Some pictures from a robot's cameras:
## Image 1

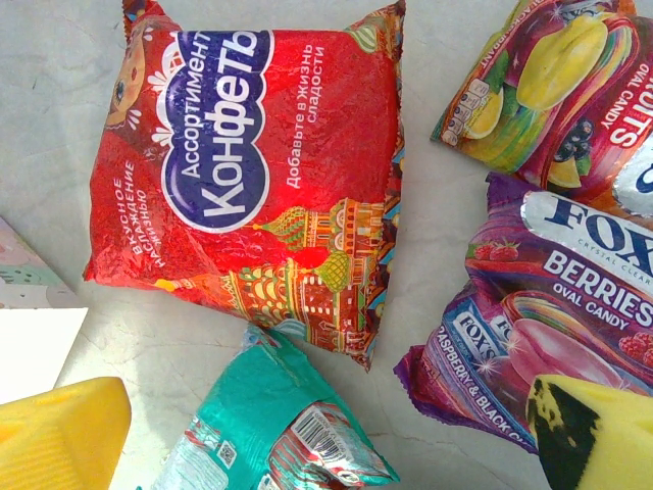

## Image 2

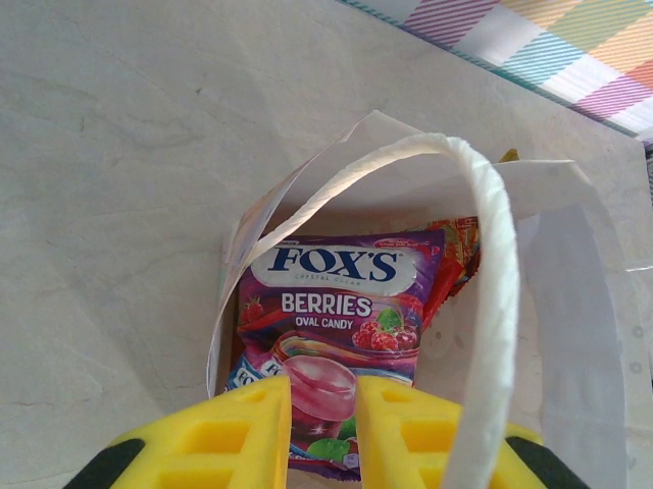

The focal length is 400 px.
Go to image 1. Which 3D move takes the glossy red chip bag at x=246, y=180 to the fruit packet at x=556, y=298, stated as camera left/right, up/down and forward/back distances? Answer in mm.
155mm right, then 62mm down, then 37mm back
